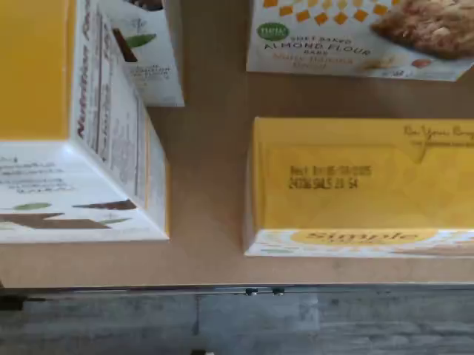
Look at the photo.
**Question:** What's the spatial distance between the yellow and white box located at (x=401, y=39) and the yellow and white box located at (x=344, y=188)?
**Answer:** It comes to 153 millimetres.

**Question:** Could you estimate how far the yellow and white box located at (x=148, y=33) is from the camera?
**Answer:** I'd say 224 millimetres.

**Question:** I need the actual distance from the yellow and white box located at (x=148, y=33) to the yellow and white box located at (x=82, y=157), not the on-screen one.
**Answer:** Around 128 millimetres, point to point.

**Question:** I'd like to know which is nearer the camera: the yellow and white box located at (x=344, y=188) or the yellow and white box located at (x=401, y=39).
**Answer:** That's the yellow and white box located at (x=344, y=188).

